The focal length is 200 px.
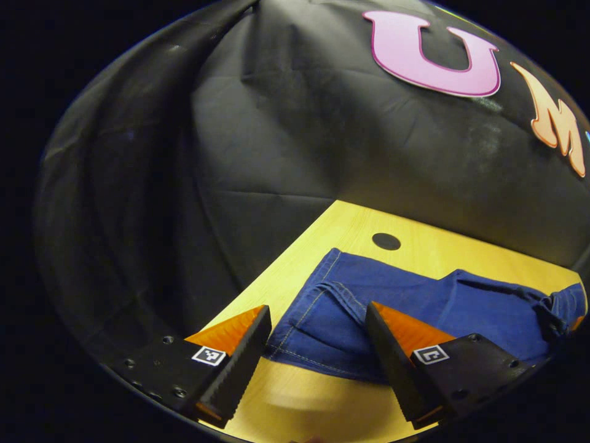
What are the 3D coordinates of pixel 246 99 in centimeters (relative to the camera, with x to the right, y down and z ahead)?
(-13.3, -34.0, 39.2)

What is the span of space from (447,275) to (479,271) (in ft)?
0.29

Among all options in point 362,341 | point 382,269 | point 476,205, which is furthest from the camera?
point 476,205

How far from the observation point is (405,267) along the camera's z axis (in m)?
0.24

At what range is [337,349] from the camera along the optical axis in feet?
0.42

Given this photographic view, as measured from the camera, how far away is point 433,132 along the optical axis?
267 millimetres

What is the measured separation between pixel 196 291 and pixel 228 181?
1.316ft

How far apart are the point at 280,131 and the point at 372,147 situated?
20.7 centimetres

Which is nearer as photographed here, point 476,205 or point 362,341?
point 362,341

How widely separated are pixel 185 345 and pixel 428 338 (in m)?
0.13

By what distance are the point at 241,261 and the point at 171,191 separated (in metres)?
0.32

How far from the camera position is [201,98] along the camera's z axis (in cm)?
42.0

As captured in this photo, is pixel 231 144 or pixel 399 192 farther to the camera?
pixel 231 144

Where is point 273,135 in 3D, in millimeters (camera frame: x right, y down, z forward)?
(-54, -225, 412)

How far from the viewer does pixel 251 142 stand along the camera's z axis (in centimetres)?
43.5

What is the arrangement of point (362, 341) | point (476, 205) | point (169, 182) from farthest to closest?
point (169, 182), point (476, 205), point (362, 341)

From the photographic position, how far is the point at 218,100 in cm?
41.2

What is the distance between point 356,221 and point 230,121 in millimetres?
414

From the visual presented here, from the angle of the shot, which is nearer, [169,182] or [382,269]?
[382,269]

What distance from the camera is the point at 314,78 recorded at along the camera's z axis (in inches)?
12.44

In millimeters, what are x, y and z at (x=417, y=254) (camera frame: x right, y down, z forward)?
(197, 61, 269)

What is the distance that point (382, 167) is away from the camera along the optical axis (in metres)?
0.35

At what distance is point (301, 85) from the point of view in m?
0.34
